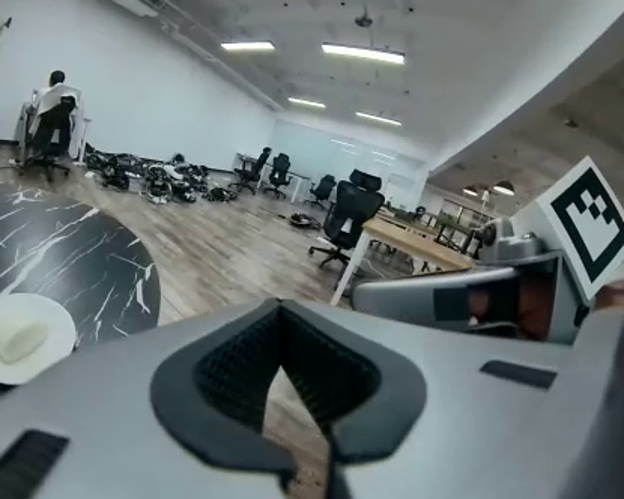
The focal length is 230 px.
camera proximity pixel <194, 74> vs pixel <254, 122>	pixel <194, 74>
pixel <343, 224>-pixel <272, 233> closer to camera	pixel <343, 224>
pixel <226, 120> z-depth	16.6 ft
